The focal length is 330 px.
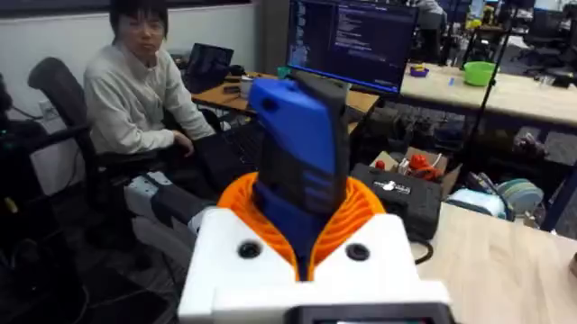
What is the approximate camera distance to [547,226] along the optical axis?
1899 mm

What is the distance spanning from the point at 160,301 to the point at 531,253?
1.389m

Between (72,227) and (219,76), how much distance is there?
1189 mm

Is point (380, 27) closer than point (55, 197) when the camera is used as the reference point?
Yes

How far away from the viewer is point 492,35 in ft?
9.079

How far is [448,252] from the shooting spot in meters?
0.691

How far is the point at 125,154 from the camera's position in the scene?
4.564 ft

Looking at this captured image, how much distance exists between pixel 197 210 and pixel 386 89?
118.7 centimetres

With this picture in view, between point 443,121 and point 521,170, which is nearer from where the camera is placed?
point 521,170

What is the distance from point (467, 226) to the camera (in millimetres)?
775

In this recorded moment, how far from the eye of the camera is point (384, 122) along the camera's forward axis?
2.700 metres

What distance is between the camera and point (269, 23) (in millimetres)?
3167

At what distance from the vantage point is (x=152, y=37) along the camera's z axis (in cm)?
124.7

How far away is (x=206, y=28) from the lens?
8.885 ft

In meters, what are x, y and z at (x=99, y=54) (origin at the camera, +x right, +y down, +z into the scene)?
(-0.736, -0.394, 1.256)

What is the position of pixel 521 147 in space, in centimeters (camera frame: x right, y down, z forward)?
(152.3, -6.8, 219.2)

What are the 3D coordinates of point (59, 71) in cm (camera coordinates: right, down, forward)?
(-104.7, -38.6, 147.7)

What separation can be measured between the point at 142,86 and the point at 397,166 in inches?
41.50

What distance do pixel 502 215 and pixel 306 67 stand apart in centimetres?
110.4

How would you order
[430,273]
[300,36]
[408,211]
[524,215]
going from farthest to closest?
[300,36] → [524,215] → [408,211] → [430,273]

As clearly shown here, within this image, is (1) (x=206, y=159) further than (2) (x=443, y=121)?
No

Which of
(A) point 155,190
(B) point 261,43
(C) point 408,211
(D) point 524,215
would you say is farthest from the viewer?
(B) point 261,43

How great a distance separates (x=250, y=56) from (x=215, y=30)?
577 millimetres
